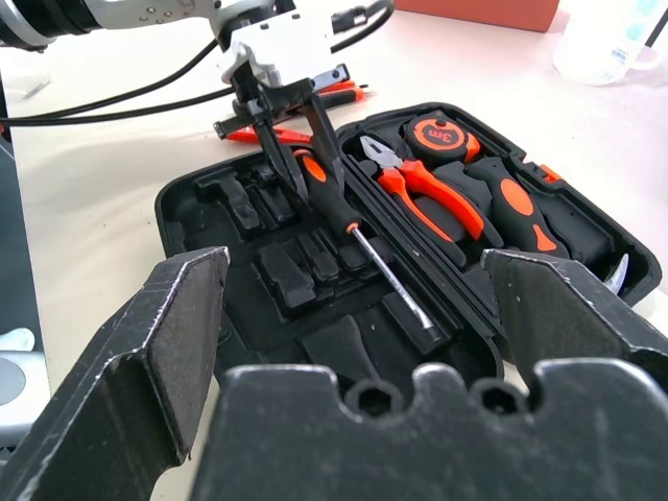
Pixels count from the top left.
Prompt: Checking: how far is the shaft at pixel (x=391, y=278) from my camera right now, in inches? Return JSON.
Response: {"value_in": 10.6}

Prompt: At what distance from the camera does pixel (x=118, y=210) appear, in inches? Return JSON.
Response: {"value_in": 13.1}

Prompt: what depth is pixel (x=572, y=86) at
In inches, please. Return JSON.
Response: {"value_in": 19.8}

